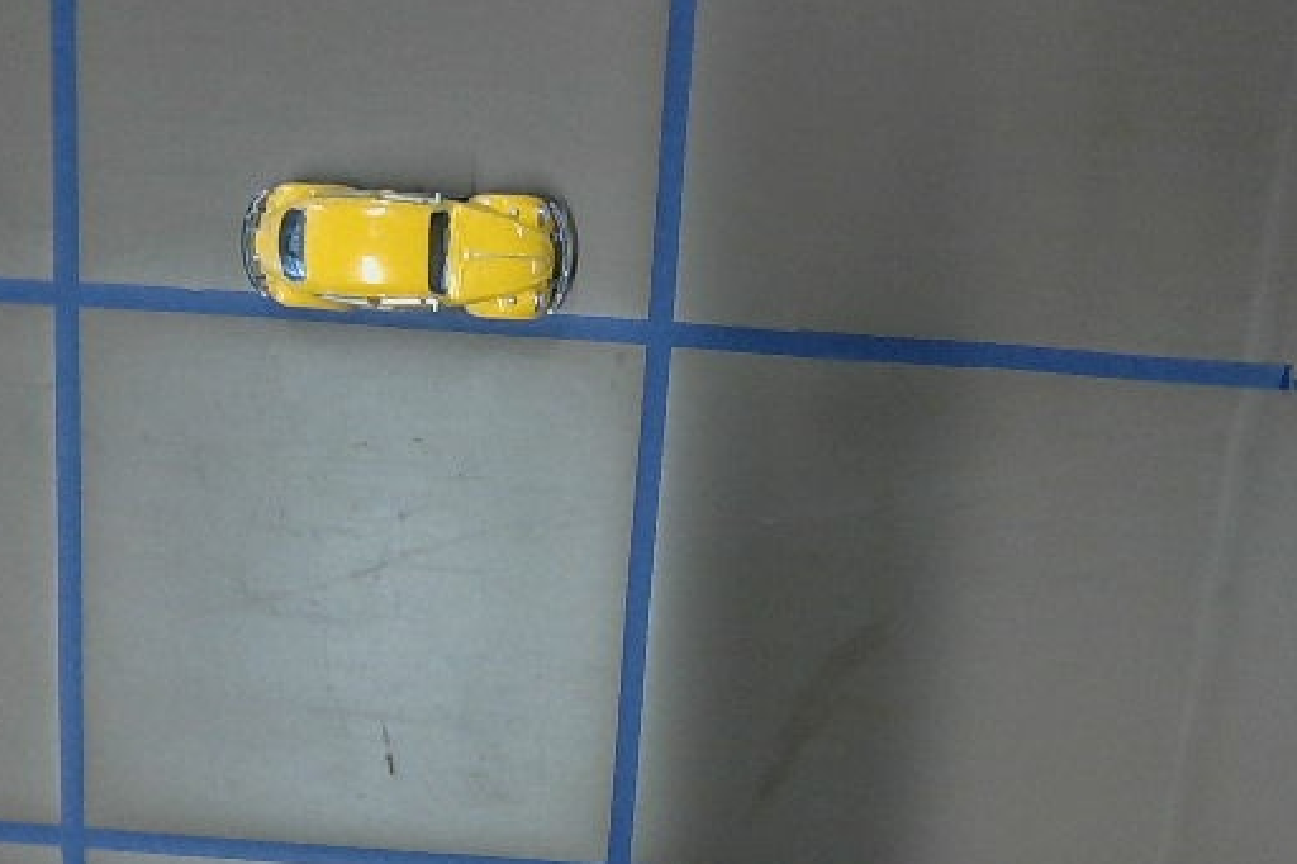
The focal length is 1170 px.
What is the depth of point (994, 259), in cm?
46.6
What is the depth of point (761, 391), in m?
0.477
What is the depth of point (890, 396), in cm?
47.6
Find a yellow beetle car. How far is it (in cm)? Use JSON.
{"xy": [322, 244], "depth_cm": 43.1}
